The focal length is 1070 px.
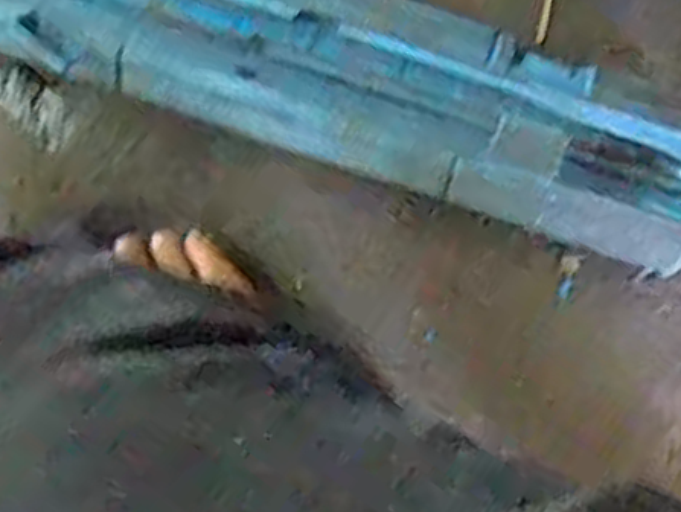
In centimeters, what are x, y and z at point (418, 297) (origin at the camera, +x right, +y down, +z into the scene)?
(4.7, 2.5, 64.3)

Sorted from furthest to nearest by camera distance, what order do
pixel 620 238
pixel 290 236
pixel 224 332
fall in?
pixel 290 236, pixel 620 238, pixel 224 332

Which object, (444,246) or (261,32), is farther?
(444,246)

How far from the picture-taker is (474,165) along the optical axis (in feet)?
1.942

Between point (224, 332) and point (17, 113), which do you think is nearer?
point (224, 332)

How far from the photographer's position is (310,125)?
59.7 cm

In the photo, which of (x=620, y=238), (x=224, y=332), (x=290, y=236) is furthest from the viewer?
(x=290, y=236)

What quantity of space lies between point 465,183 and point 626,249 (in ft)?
0.315

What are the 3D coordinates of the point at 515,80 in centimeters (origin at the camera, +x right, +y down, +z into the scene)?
(9.7, -9.7, 58.5)

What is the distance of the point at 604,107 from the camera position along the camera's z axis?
0.578 meters

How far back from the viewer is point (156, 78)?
59.6 centimetres

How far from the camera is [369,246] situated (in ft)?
2.126

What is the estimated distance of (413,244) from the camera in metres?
0.648

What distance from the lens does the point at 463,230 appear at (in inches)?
25.47

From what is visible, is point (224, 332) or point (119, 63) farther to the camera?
point (119, 63)

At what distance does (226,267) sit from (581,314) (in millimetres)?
215

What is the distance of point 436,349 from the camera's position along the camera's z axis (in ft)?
2.088

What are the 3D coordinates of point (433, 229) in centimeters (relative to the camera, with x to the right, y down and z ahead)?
(5.7, -1.6, 64.7)

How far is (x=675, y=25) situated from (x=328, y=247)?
26.0cm

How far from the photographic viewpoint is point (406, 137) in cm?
59.5

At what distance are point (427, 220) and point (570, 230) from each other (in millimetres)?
96

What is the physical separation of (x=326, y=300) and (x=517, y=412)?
0.131 meters
